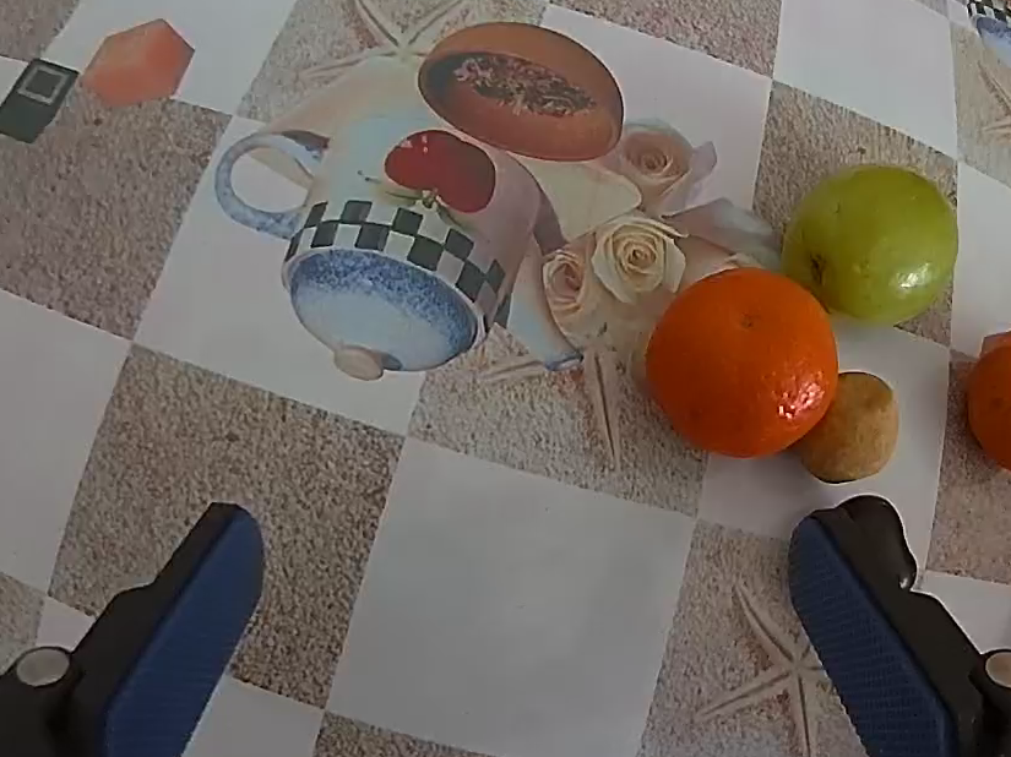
Q1. Would the small orange seen at x=740, y=360 sit on the right once the photo is rotated through 180 degrees?
A: yes
B: no
A1. B

Q2. Suppose the picture is drawn on a screen starting at its top row. Which shows up first, the small orange seen at x=740, y=360 or the green fruit seen at x=870, y=239?
A: the small orange
B: the green fruit
A2. B

